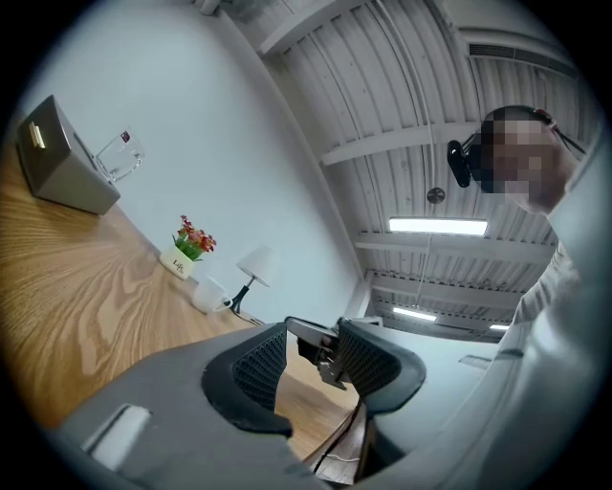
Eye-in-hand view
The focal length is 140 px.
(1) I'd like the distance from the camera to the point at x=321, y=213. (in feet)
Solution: 6.9 ft
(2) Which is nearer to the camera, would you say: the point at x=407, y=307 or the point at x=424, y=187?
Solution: the point at x=424, y=187
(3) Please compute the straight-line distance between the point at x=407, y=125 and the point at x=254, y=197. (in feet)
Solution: 6.3 ft
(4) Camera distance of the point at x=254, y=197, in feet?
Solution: 4.3 ft
